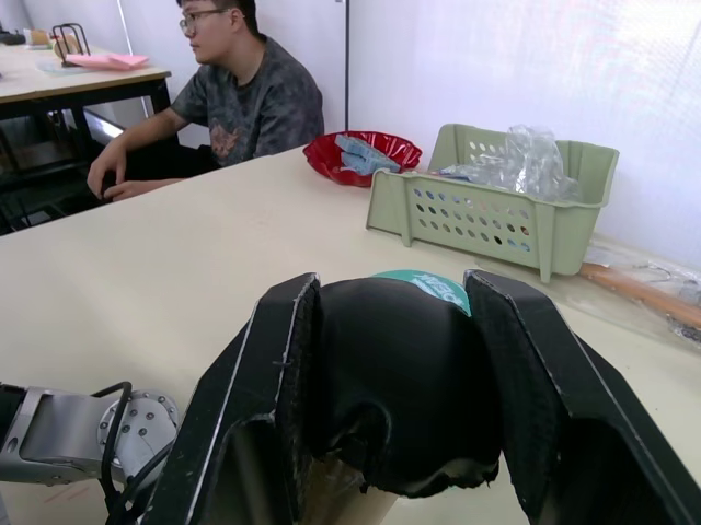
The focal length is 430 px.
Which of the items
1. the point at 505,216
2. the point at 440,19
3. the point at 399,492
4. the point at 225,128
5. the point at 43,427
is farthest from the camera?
the point at 225,128

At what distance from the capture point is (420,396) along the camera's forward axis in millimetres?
70

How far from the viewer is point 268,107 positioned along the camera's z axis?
46.72 inches

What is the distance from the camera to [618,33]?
0.649 metres

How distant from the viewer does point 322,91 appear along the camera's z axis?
3.924 ft

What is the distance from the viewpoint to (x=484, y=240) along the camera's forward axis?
23.35 inches

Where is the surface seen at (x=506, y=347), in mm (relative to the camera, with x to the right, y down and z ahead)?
(27, 15, 72)

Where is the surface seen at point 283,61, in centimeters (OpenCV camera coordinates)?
(-18.7, -56.2, 121.1)

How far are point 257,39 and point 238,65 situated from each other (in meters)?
0.093

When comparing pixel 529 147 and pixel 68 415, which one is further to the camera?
pixel 529 147

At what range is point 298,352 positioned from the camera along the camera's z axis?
0.230 ft

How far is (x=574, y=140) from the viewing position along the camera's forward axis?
70.2 centimetres

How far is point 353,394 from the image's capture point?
2.80 inches

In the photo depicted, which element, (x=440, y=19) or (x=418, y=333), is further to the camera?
(x=440, y=19)

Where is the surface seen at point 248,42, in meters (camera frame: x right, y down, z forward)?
(-0.290, -0.625, 1.221)

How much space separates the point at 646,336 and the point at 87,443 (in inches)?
22.17

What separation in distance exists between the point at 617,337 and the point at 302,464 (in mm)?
529

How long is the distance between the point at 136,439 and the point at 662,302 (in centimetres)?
57.5

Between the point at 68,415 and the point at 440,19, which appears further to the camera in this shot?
the point at 440,19

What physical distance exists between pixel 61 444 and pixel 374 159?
0.653 meters

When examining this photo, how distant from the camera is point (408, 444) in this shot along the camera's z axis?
0.220 feet

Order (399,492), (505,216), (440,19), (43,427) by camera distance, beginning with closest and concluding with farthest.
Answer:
(399,492) → (43,427) → (505,216) → (440,19)

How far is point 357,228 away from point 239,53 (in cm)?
82.2
